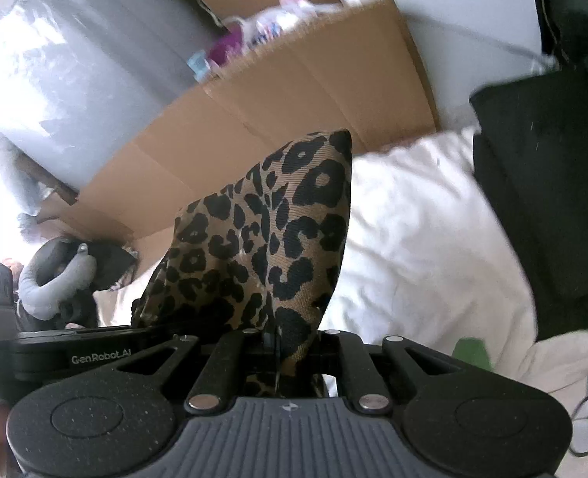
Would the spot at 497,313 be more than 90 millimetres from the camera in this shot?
Yes.
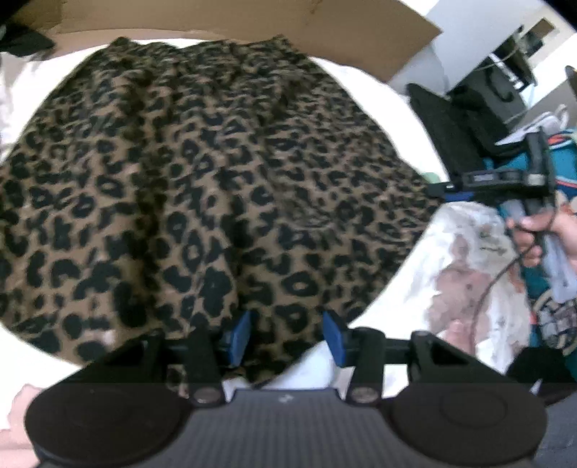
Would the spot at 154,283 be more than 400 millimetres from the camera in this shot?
No.
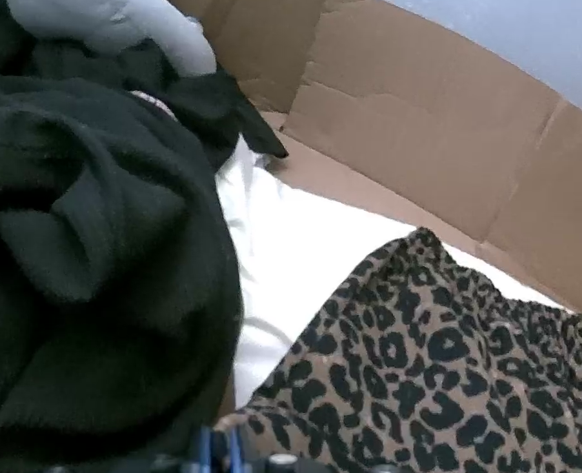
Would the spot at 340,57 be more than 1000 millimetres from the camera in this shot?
No.
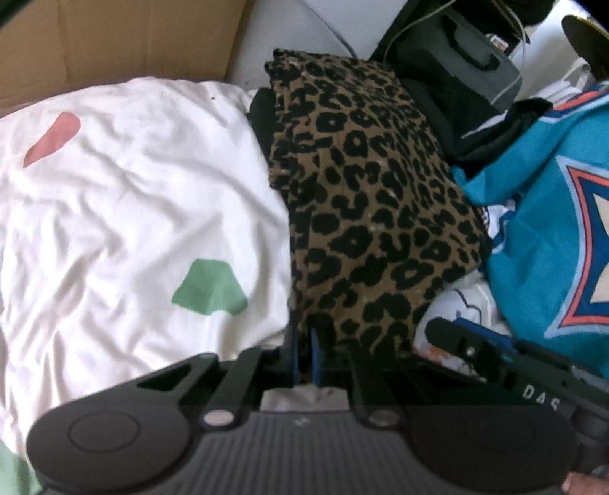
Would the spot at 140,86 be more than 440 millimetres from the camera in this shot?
No.
